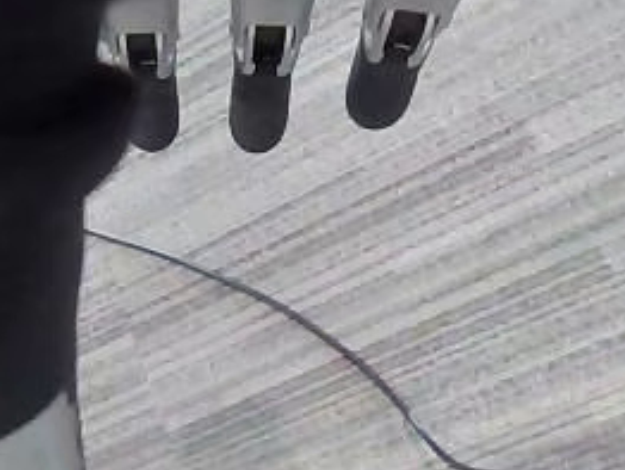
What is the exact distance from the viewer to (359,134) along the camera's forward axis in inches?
26.41

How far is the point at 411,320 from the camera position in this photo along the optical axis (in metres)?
0.61

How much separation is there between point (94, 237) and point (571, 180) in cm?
41.2

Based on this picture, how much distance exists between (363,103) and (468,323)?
437mm

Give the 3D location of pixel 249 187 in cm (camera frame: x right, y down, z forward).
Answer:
(-5.8, -4.4, 67.0)

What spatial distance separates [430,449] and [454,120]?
275mm

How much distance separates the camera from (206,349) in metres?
0.63

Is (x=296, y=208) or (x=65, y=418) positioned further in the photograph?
(x=296, y=208)

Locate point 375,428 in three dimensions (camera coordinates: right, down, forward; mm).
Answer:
(50, 154, 587)

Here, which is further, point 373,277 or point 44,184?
point 373,277

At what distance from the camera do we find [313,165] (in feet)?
2.19

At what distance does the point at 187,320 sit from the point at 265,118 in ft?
1.51

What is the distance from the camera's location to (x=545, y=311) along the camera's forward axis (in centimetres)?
59.5

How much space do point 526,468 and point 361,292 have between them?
0.595ft

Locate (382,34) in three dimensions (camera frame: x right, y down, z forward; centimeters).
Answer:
(1.3, -4.0, 15.7)

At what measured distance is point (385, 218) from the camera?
2.096 feet

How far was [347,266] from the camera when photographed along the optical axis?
63.1cm

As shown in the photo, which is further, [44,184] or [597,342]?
[597,342]

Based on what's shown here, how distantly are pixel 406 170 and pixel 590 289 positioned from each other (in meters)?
0.17

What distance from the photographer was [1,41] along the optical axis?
0.04m

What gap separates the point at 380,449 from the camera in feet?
1.91
